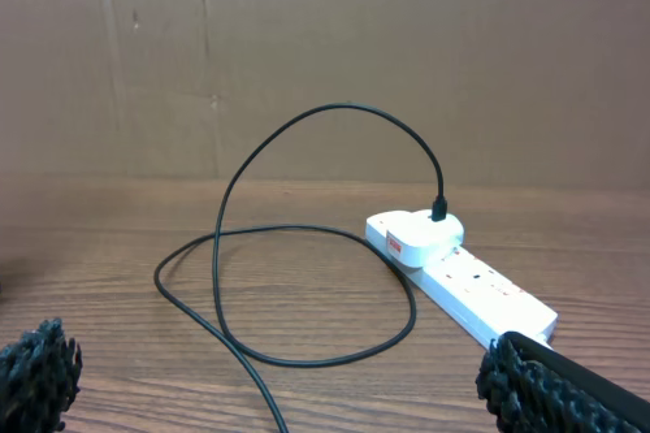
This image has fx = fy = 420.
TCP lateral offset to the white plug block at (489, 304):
right: 16 centimetres
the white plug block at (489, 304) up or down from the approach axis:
down
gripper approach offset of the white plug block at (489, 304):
20 centimetres
